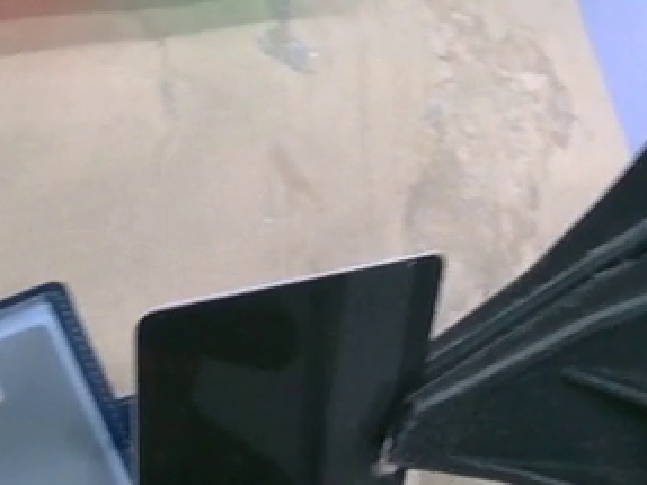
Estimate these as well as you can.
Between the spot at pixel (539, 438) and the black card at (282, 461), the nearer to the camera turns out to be the black card at (282, 461).
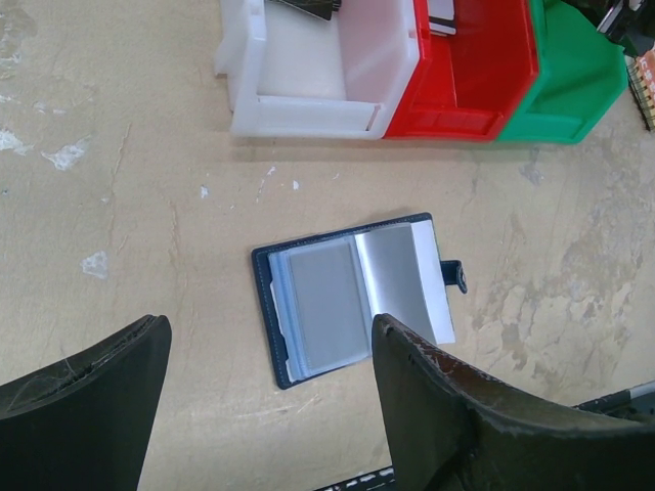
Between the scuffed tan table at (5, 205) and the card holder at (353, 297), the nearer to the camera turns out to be the scuffed tan table.
